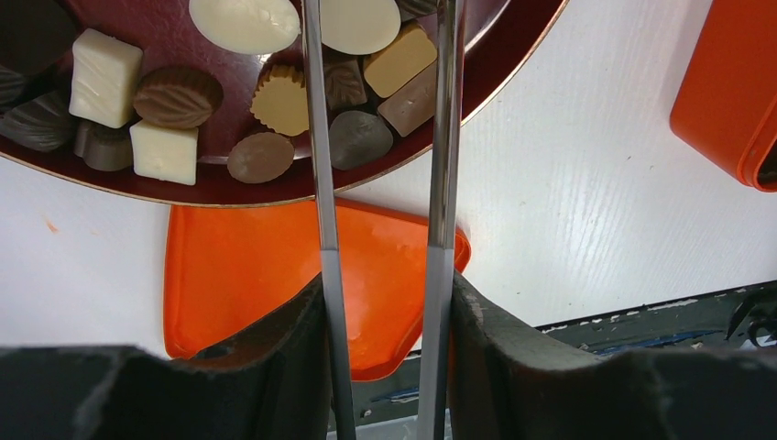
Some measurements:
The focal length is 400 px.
Which direction of camera yaw, left or right, would take the plate near <508, 23> farther from the middle of the image?
(A) left (B) right
Answer: A
To get the orange box near <724, 115> out of the picture by the shortest sideways route, do I slide it left or right?
(A) left (B) right
Answer: B
Would the orange lid near <244, 261> need a longer hook than the chocolate near <179, 96> to pull it in to the camera?
(A) no (B) yes
Answer: B
Would the chocolate near <179, 96> survive a crop that discards everything to the right of the gripper?
(A) yes (B) no
Answer: A
